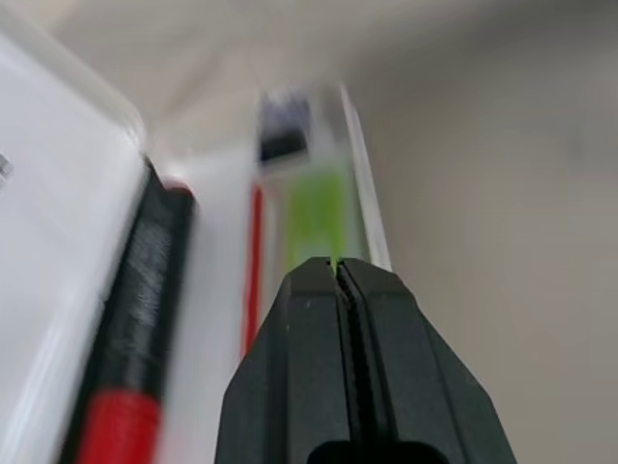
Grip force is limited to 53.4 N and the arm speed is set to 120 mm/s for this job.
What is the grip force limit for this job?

The grip force limit is 53.4 N.

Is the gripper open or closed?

The gripper looks closed, or very nearly so.

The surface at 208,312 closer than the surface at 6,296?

no

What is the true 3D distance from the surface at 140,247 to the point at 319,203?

around 0.061 meters

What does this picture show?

A dark gripper is held over a pale surface with white trays or boxes, near a black and red marker-like object and a bright green item.

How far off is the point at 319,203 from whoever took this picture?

around 0.186 meters

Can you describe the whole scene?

A dark gripper reaches in from the bottom of a blurry view, with its fingers together. To its left are a white tray and a black cylinder with a red end, and beyond the fingertips are a thin red strip and a bright green item beside a white edge. The background is a plain beige-grey surface.

